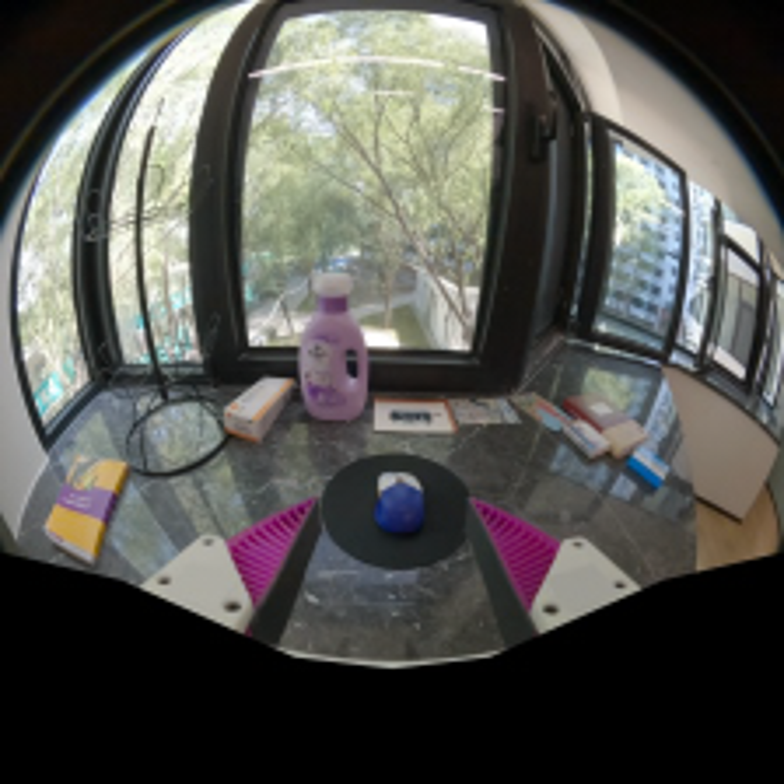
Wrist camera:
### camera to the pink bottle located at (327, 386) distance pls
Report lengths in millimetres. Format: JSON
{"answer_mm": 543}

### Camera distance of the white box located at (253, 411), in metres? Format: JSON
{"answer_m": 0.502}

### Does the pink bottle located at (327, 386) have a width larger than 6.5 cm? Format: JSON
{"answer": true}

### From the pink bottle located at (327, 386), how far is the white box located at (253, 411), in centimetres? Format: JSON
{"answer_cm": 14.1}

